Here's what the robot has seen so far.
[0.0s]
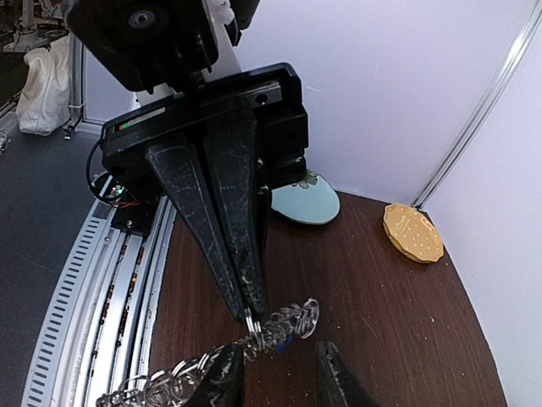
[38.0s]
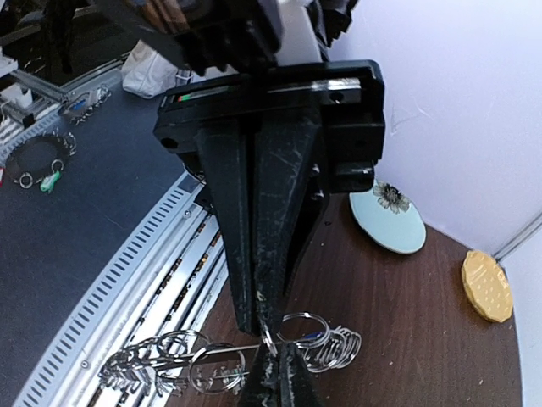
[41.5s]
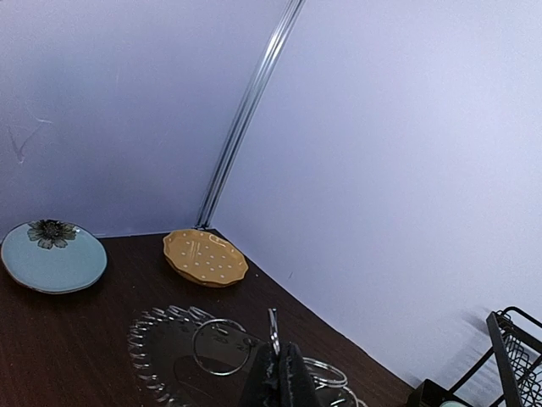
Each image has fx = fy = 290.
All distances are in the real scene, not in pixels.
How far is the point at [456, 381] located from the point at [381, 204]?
41.0 cm

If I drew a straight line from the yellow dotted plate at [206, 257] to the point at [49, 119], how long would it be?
43.6 cm

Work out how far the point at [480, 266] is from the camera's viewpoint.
42.7 cm

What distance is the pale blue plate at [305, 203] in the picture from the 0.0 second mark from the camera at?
62.7 cm

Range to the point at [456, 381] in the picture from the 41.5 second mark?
42.4 cm

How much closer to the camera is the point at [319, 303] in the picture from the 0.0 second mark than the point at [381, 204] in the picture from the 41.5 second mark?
8.6 cm

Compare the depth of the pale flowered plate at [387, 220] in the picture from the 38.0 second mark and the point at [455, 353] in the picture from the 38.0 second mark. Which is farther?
The pale flowered plate at [387, 220] in the picture from the 38.0 second mark

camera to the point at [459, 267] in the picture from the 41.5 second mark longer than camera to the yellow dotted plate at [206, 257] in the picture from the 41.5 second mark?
No

